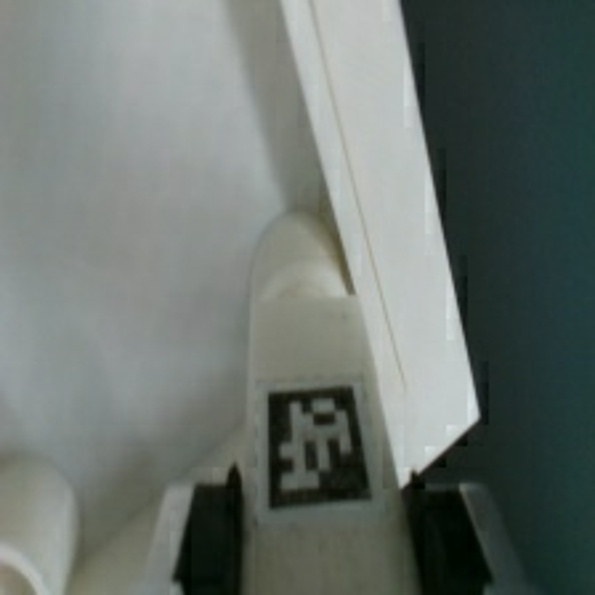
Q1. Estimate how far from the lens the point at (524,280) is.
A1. Roughly 170 mm.

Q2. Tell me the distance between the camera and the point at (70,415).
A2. Roughly 161 mm.

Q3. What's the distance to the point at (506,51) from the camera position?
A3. Roughly 148 mm.

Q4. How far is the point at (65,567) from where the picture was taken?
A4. Roughly 159 mm.

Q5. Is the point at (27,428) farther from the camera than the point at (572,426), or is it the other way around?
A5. The point at (572,426).

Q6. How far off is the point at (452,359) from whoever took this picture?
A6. Roughly 141 mm.

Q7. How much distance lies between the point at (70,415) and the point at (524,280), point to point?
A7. Roughly 181 mm.

